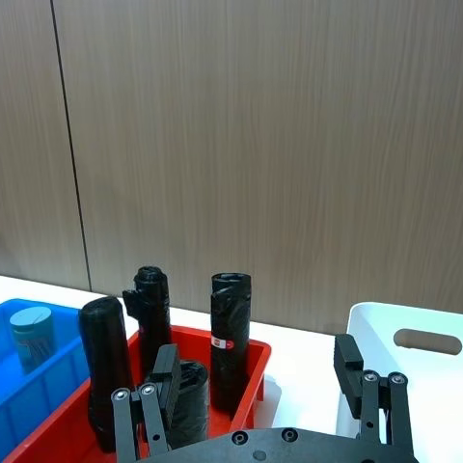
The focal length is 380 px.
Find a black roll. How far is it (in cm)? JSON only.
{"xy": [100, 317], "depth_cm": 35.3}
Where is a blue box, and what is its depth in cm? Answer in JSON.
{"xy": [23, 399], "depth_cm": 39.7}
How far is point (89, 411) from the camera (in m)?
0.387
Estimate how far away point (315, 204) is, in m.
0.563
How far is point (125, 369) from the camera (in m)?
0.381
